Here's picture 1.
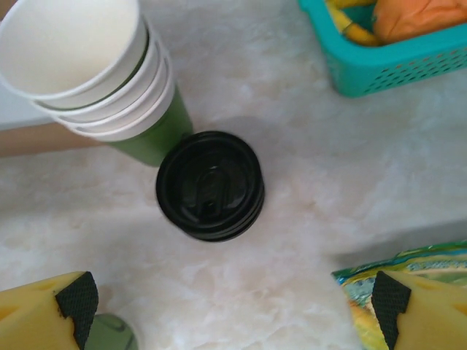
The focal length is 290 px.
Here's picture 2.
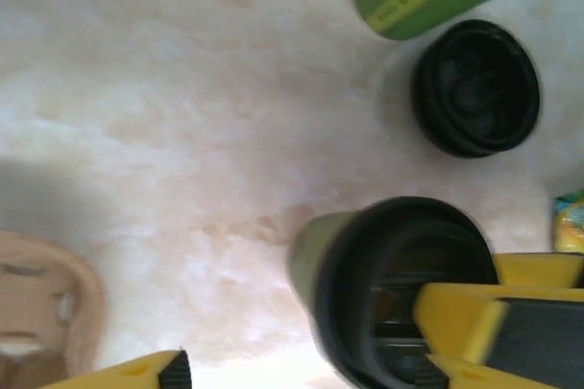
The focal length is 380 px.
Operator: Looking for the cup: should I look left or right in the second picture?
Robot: right
